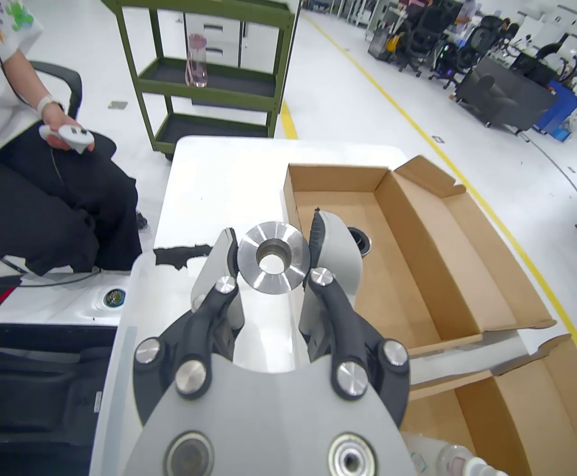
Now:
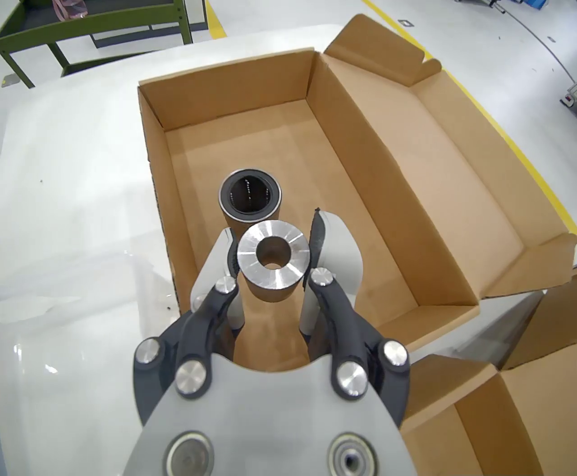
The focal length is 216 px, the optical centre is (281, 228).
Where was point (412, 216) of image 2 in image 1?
[441, 276]
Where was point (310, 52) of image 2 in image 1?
[385, 169]
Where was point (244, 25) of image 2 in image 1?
[311, 119]
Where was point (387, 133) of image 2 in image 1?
[429, 225]
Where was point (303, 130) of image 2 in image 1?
[371, 211]
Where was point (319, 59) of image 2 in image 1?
[390, 174]
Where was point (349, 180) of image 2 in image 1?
[399, 249]
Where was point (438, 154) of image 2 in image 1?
[459, 245]
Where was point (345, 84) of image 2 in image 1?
[406, 192]
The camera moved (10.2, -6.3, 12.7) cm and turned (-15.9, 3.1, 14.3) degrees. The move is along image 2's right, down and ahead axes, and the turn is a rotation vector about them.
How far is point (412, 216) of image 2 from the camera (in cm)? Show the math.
Match in image 1: (441, 276)
Lens distortion: too large to triangulate
Estimated depth ≈ 19.2 cm
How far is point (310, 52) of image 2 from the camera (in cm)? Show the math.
Match in image 1: (385, 169)
Lens distortion: too large to triangulate
Estimated depth ≈ 24.7 cm
